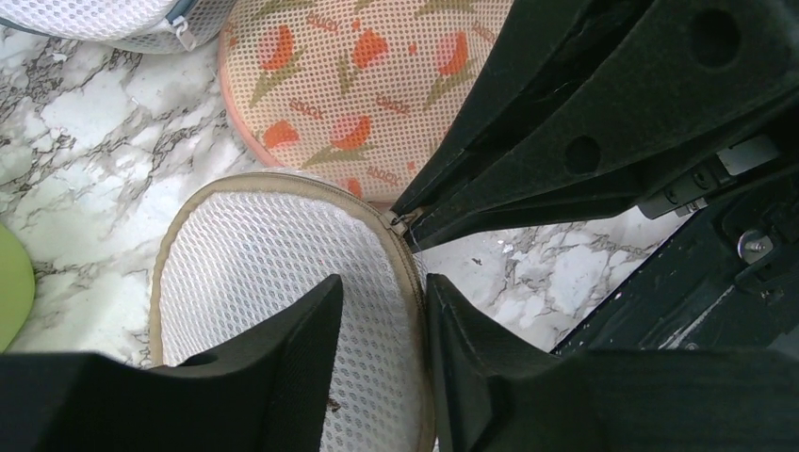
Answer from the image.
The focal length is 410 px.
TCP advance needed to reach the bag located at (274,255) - 10 mm
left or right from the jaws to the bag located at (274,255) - left
